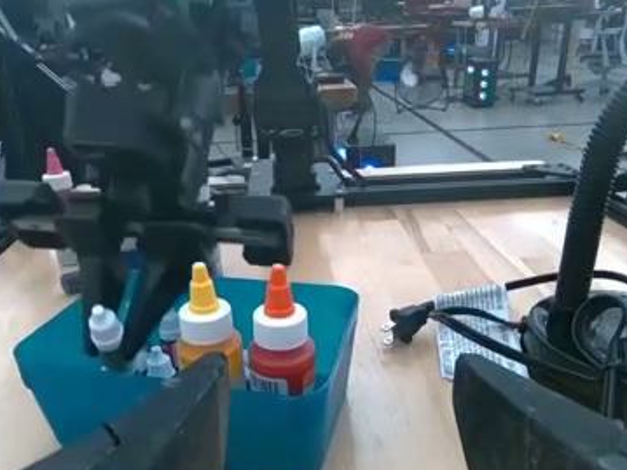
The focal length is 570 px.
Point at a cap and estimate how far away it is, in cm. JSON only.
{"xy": [105, 327], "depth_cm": 29.6}
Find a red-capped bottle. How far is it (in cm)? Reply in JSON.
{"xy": [280, 352], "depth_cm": 27.1}
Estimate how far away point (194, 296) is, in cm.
28.2
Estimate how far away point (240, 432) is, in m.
0.283
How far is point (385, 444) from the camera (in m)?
0.334
